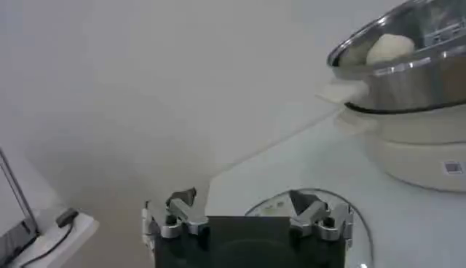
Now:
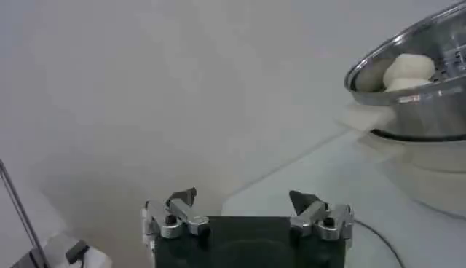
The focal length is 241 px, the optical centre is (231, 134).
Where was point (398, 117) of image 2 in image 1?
[370, 90]
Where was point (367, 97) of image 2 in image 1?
[344, 71]
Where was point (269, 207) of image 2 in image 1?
[254, 183]
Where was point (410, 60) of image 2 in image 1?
[392, 40]
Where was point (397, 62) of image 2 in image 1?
[380, 42]
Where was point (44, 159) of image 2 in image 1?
[35, 132]
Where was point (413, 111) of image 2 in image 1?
[384, 83]
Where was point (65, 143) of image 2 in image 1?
[56, 117]
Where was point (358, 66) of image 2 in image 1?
[342, 46]
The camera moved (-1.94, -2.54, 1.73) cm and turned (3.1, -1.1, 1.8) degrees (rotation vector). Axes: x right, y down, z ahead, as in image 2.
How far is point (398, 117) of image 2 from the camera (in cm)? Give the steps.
In image 1: (370, 90)
Lens distortion: small
Corrected for the turn = (370, 90) rotated by (-3.1, 1.1, -1.8) degrees = (374, 99)
Parallax in x = 374 - 398 = -24 px
Pixels from centre = 374 - 231 = 143 px
Depth = (focal length * move right - pixels from centre * move ahead) / parallax = (241 * (-1.94) - 143 * 1.73) / (-24) = (-467.54 - 247.39) / (-24) = -714.93 / (-24) = 29.8 cm
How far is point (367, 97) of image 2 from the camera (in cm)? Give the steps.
In image 1: (344, 71)
Lens distortion: small
Corrected for the turn = (344, 71) rotated by (-3.1, 1.1, -1.8) degrees = (346, 81)
Parallax in x = 346 - 367 = -21 px
Pixels from centre = 346 - 231 = 115 px
Depth = (focal length * move right - pixels from centre * move ahead) / parallax = (241 * (-1.94) - 115 * 1.73) / (-21) = (-467.54 - 198.95) / (-21) = -666.49 / (-21) = 31.7 cm
